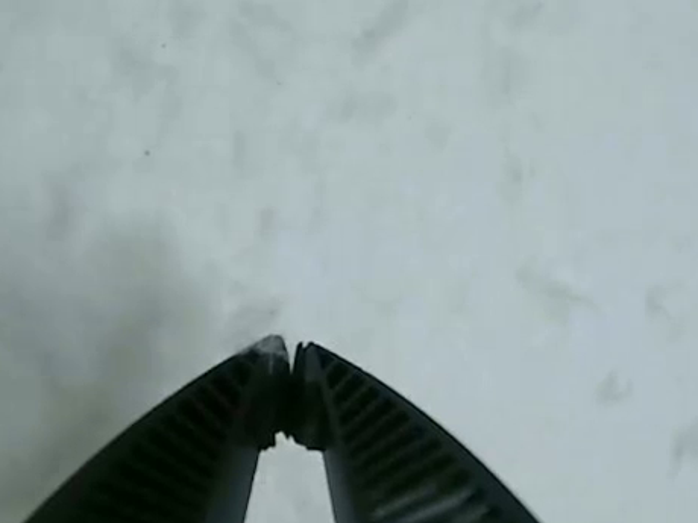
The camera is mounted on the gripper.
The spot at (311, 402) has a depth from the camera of 11.8 cm.
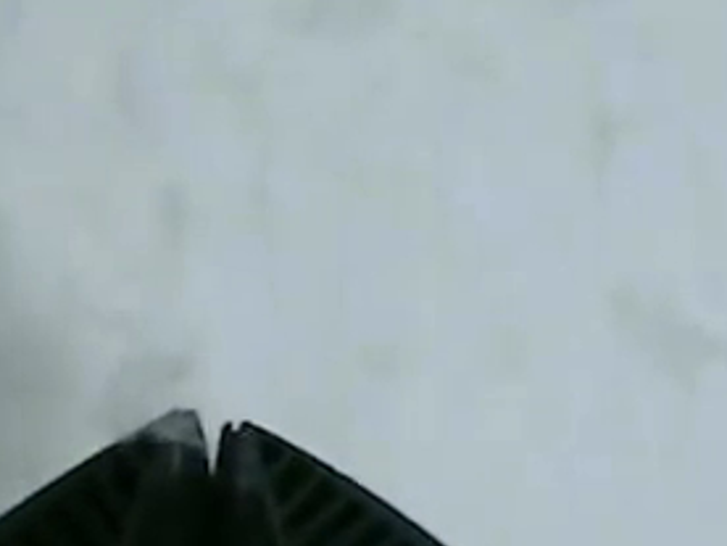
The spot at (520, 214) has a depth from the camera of 20.2 cm.
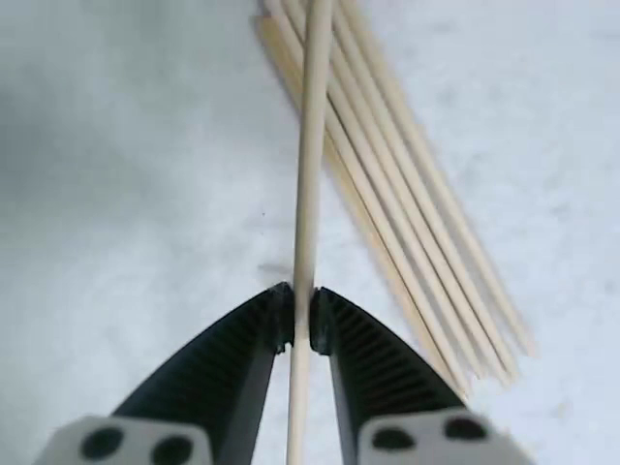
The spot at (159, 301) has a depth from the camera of 19.5 cm.
